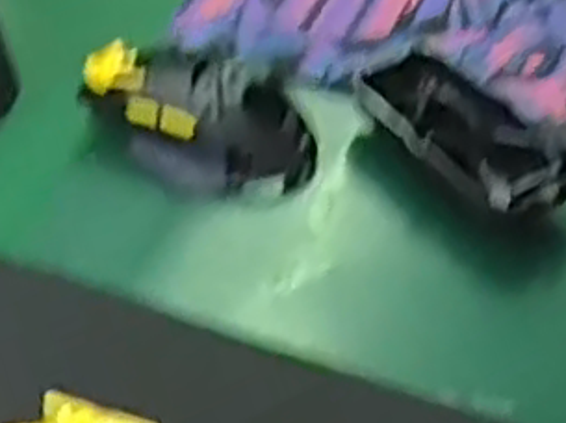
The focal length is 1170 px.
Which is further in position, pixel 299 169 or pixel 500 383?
pixel 299 169

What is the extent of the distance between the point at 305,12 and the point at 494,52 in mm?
106

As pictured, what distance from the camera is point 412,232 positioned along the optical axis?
20.57 inches

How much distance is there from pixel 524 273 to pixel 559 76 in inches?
4.93

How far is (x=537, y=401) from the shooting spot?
18.28 inches

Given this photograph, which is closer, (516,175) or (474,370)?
(474,370)

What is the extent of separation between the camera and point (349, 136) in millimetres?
553

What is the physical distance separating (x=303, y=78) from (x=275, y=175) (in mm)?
62

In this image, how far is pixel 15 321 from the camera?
47.4 centimetres

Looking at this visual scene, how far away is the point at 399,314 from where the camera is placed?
0.494 metres

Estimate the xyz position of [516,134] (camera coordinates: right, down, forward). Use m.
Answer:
(0.103, -0.034, 0.516)

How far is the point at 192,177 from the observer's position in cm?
53.4

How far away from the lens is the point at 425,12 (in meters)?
0.626

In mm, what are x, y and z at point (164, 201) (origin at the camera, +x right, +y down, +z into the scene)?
(-54, -5, 535)

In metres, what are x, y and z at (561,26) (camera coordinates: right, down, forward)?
(0.145, -0.096, 0.612)

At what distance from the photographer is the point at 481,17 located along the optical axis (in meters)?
0.621

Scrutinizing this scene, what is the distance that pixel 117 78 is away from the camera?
549 millimetres

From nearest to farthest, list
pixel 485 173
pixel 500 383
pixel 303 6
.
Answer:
1. pixel 500 383
2. pixel 485 173
3. pixel 303 6

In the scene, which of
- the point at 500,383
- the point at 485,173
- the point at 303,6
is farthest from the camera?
the point at 303,6

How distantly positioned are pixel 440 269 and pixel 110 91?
17.4 centimetres

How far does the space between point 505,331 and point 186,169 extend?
161 mm

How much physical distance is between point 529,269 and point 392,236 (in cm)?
6.2
